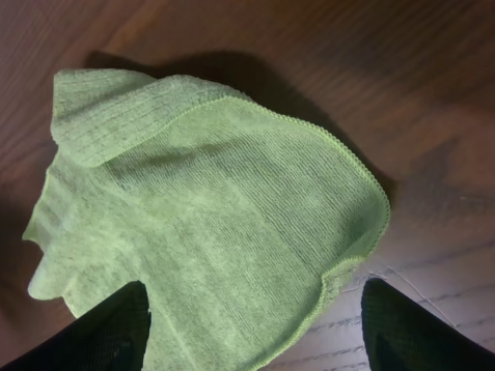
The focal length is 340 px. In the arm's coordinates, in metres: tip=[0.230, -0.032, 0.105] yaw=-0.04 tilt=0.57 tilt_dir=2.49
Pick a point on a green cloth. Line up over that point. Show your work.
Green cloth: at (210, 200)
Going straight down, the gripper lands at: (342, 223)
Error right in the picture ≈ -0.092 m
Error up in the picture ≈ 0.006 m
Picture right, in the arm's axes = (cos(yaw), sin(yaw)) = (cos(-0.04), sin(-0.04)) = (0.999, -0.040)
Picture up, in the arm's axes = (-sin(yaw), cos(yaw)) = (0.040, 0.999)
Move = error right × picture right + error up × picture up = -0.092 × (0.999, -0.040) + 0.006 × (0.040, 0.999) = (-0.092, 0.010) m
Target = tip + move = (0.230, -0.032) + (-0.092, 0.010) = (0.138, -0.022) m
Distance to move = √((-0.092)² + 0.010²) = 0.093 m
Lined up before moving (within 0.02 m)? 0.093 ≥ 0.02, so no
